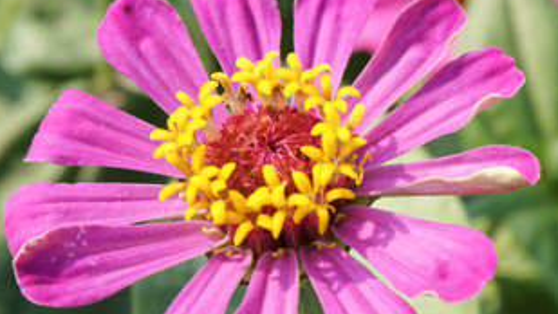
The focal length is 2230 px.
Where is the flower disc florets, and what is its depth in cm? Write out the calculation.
Position in the image: (266, 152)
Endpoints: (159, 192), (360, 125)
Size in pixels = √((360 - 159)² + (192 - 125)²) = 212 px
Actual size ≈ 2.3 cm
Depth = focal length × actual size / size in pixels = 2230 × 2.3 / 212 = 24.2 cm
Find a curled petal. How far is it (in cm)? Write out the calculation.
Position in the image: (103, 258)
Endpoints: (17, 277), (219, 235)
Size in pixels = √((219 - 17)² + (277 - 235)²) = 206 px
Actual size ≈ 2.2 cm
Depth = focal length × actual size / size in pixels = 2230 × 2.2 / 206 = 23.8 cm
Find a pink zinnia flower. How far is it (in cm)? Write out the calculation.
Position in the image: (269, 183)
Endpoints: (6, 240), (530, 154)
Size in pixels = √((530 - 6)² + (240 - 154)²) = 531 px
Actual size ≈ 5.7 cm
Depth = focal length × actual size / size in pixels = 2230 × 5.7 / 531 = 23.9 cm
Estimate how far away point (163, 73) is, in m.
0.250
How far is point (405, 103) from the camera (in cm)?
24.7
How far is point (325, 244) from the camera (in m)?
0.239
